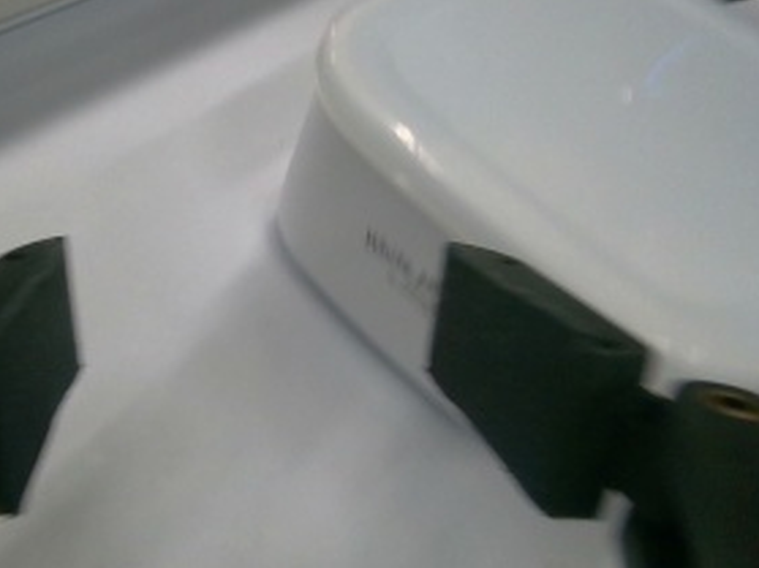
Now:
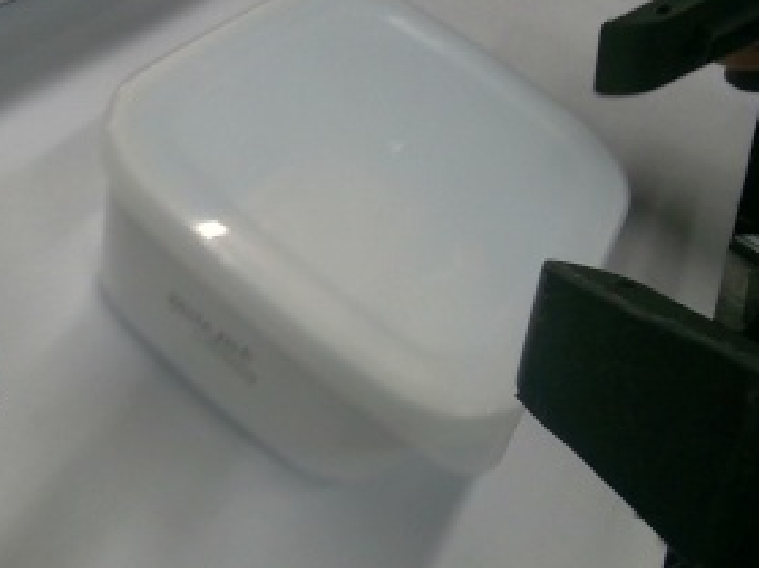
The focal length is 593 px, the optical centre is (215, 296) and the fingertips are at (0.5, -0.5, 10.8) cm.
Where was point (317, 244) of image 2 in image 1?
[544, 177]
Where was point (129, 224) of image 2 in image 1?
[338, 149]
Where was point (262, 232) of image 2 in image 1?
[486, 161]
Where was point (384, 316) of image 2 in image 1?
[622, 253]
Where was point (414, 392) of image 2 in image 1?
[658, 333]
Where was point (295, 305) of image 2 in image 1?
[523, 233]
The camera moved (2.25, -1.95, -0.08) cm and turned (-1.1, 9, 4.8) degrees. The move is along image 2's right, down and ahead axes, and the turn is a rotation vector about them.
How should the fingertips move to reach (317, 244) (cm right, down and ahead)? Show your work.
Same point in image 1: (544, 177)
Lens distortion: small
With the camera's turn undone = (544, 177) rotated by (1.1, -9, -4.8) degrees = (422, 152)
Parallax in x = 422 - 317 = 105 px
Pixels from centre = 422 - 215 = 207 px
Depth = (focal length * move right - pixels from centre * move ahead) / parallax = (593 * 2.25 - 207 * (-0.08)) / 105 = (1334.25 - (-16.56)) / 105 = 1350.81 / 105 = 12.9 cm
Right of the camera = (x - centre x) * depth / focal length = (317 - 215) * 12.9 / 593 = 2.2 cm
Down from the camera = (y - centre y) * depth / focal length = (244 - 296) * 12.9 / 593 = -1.1 cm
Offset = (right, down, depth) - fingertips = (2.2, -1.1, 12.9) - (0.5, -0.5, 10.8) = (1.7, -0.6, 2.1) cm
Is that point where the fingertips would close? no
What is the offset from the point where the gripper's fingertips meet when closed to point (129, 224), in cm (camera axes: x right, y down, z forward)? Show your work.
Same point in image 1: (338, 149)
Lens distortion: small
With the camera's turn undone = (338, 149) rotated by (1.1, -9, -4.8) degrees = (231, 134)
Parallax in x = 231 - 129 = 102 px
Pixels from centre = 231 - 215 = 16 px
Depth = (focal length * move right - pixels from centre * move ahead) / parallax = (593 * 2.25 - 16 * (-0.08)) / 102 = (1334.25 - (-1.28)) / 102 = 1335.53 / 102 = 13.1 cm
Right of the camera = (x - centre x) * depth / focal length = (129 - 215) * 13.1 / 593 = -1.9 cm
Down from the camera = (y - centre y) * depth / focal length = (224 - 296) * 13.1 / 593 = -1.6 cm
Offset = (right, down, depth) - fingertips = (-1.9, -1.6, 13.1) - (0.5, -0.5, 10.8) = (-2.4, -1.1, 2.3) cm
Is that point where the fingertips would close? no
